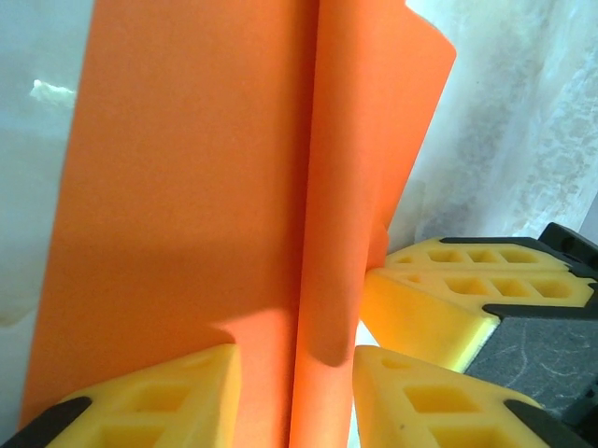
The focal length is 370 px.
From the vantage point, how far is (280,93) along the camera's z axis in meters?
0.07

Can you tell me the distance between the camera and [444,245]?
0.432 ft

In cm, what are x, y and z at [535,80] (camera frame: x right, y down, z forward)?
(11.1, -6.7, 16.6)

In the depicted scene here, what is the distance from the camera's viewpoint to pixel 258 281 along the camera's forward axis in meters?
0.09

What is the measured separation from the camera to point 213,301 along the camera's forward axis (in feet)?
0.26

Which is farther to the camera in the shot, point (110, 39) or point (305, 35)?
point (305, 35)

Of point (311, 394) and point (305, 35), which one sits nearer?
point (305, 35)

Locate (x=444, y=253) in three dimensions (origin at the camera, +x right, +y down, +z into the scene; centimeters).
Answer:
(5.2, 0.9, 12.7)

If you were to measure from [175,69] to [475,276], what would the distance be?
0.09 meters

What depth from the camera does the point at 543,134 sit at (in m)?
0.20

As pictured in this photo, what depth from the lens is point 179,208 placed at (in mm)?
68

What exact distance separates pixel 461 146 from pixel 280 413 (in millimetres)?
113

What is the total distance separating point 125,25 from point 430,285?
0.09 meters

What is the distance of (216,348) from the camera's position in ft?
0.28

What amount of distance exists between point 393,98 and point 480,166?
0.274 feet

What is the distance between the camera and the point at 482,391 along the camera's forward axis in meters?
0.07

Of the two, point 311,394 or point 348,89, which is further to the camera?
point 311,394

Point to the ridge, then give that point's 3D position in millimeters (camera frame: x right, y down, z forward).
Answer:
(313,233), at (5, 2, 86)
